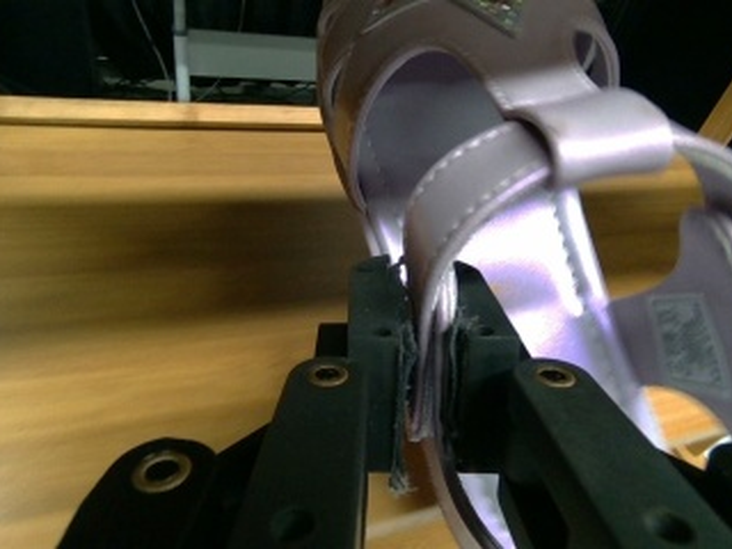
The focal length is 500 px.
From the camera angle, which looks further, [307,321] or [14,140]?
[14,140]

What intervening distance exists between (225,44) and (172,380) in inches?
64.69

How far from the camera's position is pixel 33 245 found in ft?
0.569

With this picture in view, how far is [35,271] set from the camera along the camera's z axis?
6.53 inches

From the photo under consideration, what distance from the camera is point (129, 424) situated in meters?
0.133

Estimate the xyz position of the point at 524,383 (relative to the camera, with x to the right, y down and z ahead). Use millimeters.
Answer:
(23, 16, 72)

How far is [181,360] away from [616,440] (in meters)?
0.126

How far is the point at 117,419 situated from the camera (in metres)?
0.134

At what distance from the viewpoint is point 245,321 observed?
0.551 ft

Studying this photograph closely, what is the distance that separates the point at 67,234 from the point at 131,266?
0.029m

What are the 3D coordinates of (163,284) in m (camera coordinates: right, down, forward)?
(-0.070, 0.004, 0.173)

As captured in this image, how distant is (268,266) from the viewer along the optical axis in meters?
0.189

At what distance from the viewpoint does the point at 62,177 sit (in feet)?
0.670

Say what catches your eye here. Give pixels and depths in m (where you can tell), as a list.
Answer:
- shelf board [113,287]: 0.168 m
- strap [431,341]: 0.088 m
- sandal [570,229]

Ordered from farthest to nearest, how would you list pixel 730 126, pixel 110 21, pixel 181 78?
1. pixel 110 21
2. pixel 181 78
3. pixel 730 126

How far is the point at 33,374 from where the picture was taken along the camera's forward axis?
0.455 feet

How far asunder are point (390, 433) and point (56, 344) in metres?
0.116

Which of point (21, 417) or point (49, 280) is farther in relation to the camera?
point (49, 280)
